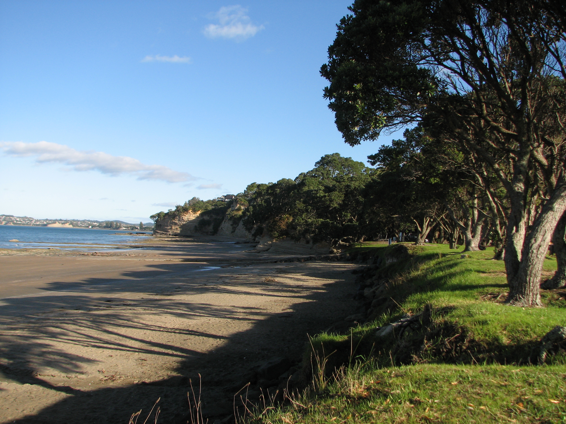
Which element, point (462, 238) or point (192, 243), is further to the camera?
point (192, 243)

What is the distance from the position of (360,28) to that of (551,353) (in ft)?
24.2

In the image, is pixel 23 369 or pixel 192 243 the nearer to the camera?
pixel 23 369

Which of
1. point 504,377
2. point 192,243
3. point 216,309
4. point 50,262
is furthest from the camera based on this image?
point 192,243

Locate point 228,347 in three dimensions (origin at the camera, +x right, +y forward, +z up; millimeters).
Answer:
(-1442, 9180, -3563)

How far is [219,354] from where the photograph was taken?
28.5 feet

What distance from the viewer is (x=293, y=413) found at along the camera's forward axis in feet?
12.7

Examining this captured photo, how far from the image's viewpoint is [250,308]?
13688 mm

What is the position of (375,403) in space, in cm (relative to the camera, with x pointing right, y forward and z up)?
(95, 357, -196)

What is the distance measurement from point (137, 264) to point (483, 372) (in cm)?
3284

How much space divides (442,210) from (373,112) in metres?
24.2

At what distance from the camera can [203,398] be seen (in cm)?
643

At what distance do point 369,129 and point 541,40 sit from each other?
15.5 ft

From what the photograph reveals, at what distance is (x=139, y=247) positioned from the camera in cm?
5931

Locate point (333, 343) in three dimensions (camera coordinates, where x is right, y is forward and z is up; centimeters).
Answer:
(98, 672, -254)

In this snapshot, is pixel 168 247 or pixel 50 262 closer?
pixel 50 262

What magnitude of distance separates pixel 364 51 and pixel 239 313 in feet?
31.1

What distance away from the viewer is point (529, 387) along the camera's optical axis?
3.40m

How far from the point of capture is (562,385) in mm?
3348

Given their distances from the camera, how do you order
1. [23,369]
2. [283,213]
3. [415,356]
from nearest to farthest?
[415,356]
[23,369]
[283,213]

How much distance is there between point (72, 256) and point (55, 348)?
34.9 metres

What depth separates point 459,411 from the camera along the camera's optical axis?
126 inches

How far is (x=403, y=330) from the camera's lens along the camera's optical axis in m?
6.02
